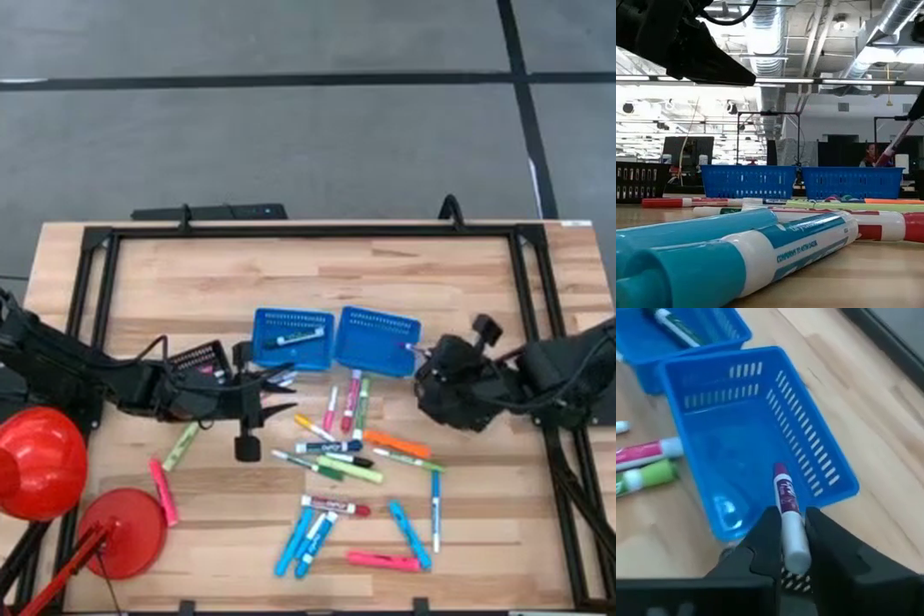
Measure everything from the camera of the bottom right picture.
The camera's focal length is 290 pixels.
1. Sideways adjustment for the thin maroon-capped marker near (785, 514)?
Should be 0.004 metres left.
2. Still short of the blue perforated plastic basket near (821, 479) after the jaws advance 0.06 metres straight ahead?
Yep
3. Please check if the fingers are aligned to the blue perforated plastic basket near (821, 479) within 0.02 metres.
Nope
